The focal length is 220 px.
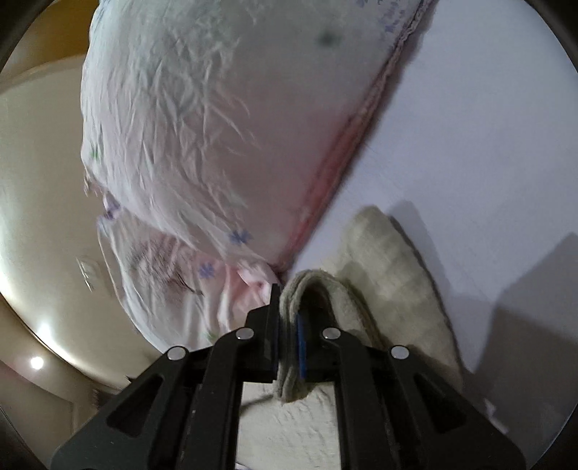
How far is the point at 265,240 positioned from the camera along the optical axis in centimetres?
19.5

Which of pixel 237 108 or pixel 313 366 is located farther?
pixel 237 108

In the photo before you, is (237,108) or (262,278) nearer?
(237,108)

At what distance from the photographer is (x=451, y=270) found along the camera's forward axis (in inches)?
3.07

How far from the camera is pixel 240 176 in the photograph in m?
0.146

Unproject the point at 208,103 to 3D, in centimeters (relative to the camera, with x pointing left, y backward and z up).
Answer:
(4.7, -10.7, 7.8)

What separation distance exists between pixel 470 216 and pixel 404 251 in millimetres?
38

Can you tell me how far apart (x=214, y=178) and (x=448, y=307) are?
158 mm

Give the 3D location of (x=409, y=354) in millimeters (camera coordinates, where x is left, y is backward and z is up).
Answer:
(-44, -64, -43)

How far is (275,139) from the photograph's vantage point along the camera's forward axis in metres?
0.129

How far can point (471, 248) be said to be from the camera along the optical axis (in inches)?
2.75

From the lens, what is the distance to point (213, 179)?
0.146 metres

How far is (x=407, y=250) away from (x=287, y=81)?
11.1cm

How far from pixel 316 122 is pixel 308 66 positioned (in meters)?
0.038

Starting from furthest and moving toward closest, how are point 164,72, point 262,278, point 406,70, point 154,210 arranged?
point 262,278, point 154,210, point 406,70, point 164,72

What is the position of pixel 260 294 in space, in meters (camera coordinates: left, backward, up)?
(0.034, -0.261, -0.070)

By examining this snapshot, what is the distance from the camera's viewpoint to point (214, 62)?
0.089 m

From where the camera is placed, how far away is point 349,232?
4.88 inches

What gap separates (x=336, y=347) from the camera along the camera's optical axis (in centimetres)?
7.2

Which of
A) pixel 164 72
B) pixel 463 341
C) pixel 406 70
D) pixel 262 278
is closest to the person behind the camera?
pixel 463 341

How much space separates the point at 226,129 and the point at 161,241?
0.687ft

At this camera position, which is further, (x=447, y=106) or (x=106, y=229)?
(x=106, y=229)

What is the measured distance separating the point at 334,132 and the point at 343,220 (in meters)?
0.069
